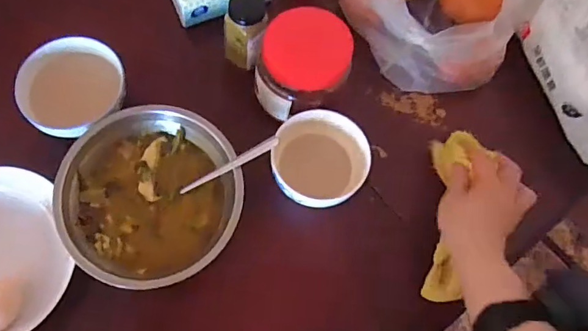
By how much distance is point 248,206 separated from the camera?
1.891 feet

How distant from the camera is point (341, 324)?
1.877 ft

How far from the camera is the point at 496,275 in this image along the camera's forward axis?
45.3cm

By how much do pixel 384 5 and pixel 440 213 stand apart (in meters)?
0.253

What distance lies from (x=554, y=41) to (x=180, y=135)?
45.9 cm

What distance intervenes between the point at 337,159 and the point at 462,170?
5.34 inches

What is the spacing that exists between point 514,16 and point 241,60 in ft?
1.103

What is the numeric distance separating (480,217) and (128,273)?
0.361m

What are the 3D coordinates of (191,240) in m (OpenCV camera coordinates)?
(-0.113, 0.081, 0.504)

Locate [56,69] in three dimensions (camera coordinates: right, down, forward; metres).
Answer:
(-0.290, -0.117, 0.534)

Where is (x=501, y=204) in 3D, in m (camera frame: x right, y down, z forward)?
(0.206, 0.039, 0.513)

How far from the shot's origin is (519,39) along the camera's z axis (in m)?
0.644

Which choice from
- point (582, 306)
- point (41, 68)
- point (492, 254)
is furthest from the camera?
point (41, 68)

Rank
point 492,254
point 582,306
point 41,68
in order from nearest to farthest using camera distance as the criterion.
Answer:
1. point 582,306
2. point 492,254
3. point 41,68

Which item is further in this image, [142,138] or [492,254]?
[142,138]

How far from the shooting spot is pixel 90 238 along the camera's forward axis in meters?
0.482

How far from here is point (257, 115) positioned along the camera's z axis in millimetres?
601

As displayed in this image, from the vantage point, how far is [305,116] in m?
0.542

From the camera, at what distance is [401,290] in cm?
58.0

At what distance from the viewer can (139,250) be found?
0.491m

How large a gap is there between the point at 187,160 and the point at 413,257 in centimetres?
28.7

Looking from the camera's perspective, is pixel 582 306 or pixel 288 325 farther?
pixel 288 325
